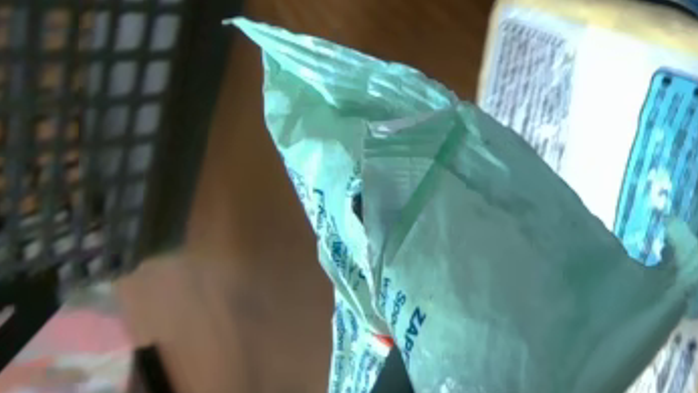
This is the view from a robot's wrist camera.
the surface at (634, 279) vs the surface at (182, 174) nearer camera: the surface at (634, 279)
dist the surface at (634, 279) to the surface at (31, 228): 0.505 metres
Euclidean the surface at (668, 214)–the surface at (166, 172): 0.454 metres
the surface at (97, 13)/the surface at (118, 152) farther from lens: the surface at (118, 152)
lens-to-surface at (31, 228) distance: 0.512 metres
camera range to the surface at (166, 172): 0.555 metres
